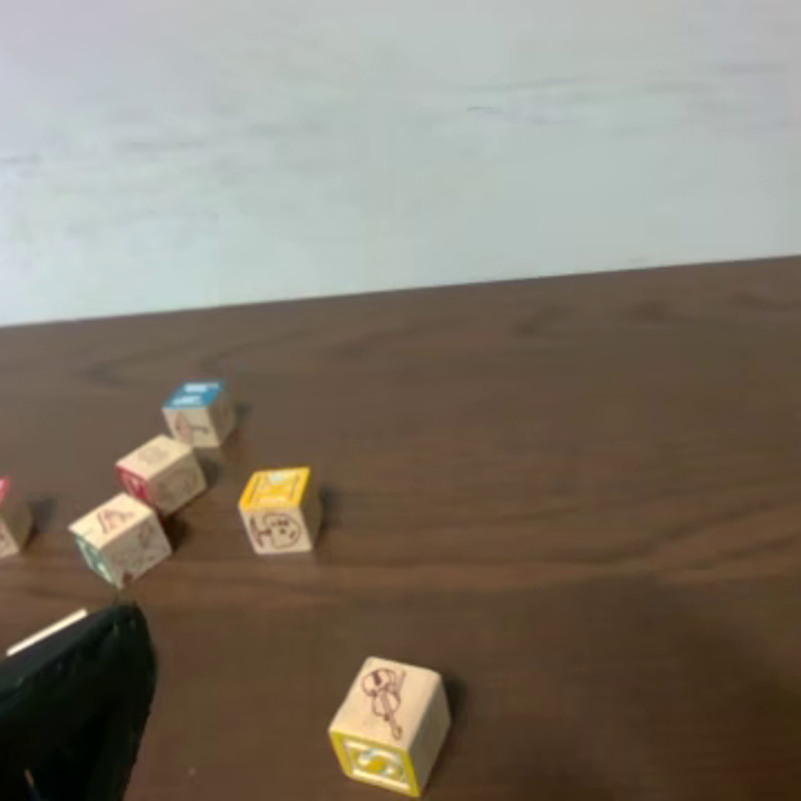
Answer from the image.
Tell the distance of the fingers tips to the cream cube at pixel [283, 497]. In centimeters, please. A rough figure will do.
27 centimeters

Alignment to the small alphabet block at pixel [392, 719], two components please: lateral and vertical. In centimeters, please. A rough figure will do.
4 centimeters to the left; 13 centimeters down

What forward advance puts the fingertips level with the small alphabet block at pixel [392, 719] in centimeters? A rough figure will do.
10 centimeters

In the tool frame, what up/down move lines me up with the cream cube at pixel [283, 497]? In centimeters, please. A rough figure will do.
12 centimeters down

